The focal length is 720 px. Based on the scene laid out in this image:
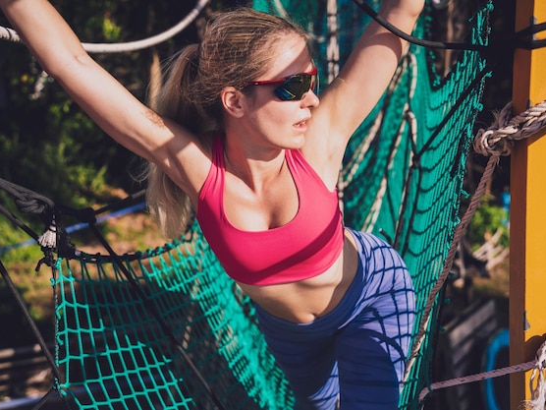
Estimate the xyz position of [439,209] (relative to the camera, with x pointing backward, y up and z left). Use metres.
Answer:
(-1.81, -0.01, -0.42)

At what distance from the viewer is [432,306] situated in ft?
5.05

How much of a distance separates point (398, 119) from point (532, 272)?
1657 mm

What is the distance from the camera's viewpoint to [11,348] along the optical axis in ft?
11.8

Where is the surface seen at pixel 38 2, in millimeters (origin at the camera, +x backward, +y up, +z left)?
(-1228, 347, 401)

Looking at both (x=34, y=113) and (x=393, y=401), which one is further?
(x=34, y=113)

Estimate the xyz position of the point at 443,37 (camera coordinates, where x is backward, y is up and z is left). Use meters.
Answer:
(-3.60, 0.83, -0.85)

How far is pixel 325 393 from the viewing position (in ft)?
5.99

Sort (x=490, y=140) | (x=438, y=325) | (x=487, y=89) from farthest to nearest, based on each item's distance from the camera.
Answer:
(x=487, y=89)
(x=438, y=325)
(x=490, y=140)

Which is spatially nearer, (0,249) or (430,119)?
(430,119)

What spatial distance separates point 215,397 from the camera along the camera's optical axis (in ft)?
6.23

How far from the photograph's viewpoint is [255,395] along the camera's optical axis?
2124mm

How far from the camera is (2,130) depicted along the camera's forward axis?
5.36 meters

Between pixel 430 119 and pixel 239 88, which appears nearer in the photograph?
pixel 239 88

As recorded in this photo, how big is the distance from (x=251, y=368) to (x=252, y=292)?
29.9 inches

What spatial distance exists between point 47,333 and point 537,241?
3013 millimetres

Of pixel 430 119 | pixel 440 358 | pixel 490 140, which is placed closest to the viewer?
pixel 490 140

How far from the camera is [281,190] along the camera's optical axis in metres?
1.46

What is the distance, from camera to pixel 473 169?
4.97 m

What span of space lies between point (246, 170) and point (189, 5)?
68.0 inches

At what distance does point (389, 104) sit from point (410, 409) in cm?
161

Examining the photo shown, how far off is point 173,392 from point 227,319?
2.83 ft

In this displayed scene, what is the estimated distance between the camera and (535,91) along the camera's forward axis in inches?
48.3
